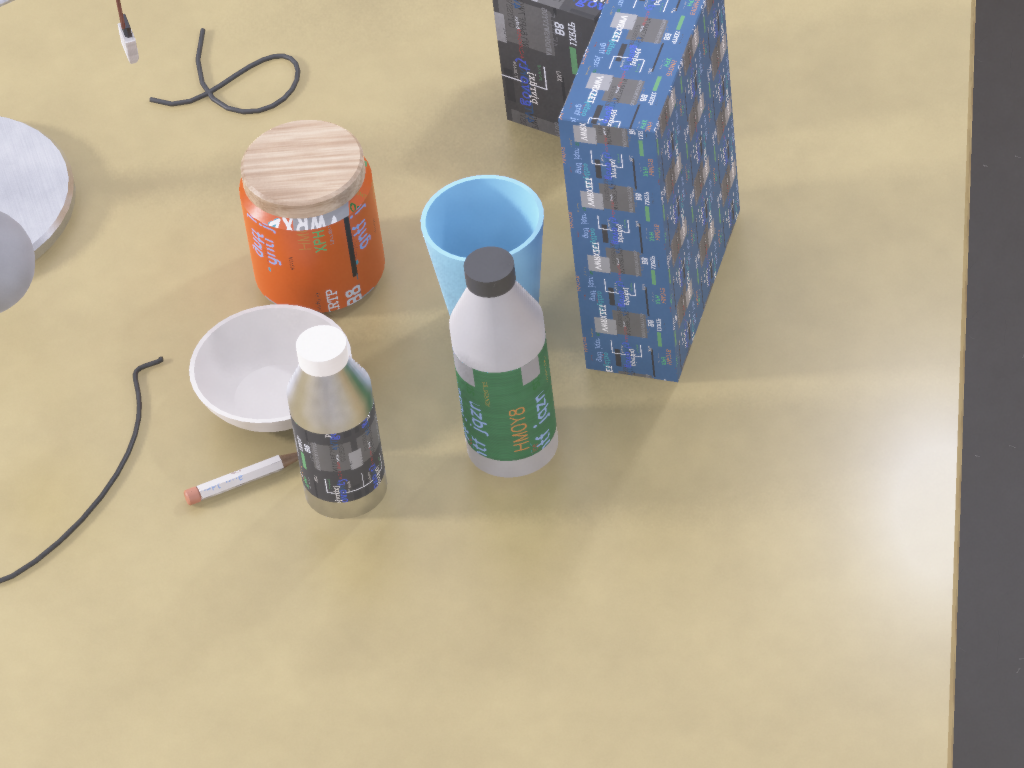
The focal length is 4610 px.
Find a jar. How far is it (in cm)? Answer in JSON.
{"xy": [311, 216], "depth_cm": 287.1}
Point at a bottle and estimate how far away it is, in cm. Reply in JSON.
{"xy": [502, 369], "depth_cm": 275.6}
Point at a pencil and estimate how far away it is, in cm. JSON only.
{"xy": [239, 478], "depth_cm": 283.3}
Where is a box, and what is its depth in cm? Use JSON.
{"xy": [649, 180], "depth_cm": 274.2}
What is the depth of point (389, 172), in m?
3.020
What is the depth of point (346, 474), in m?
2.785
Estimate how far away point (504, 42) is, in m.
2.990
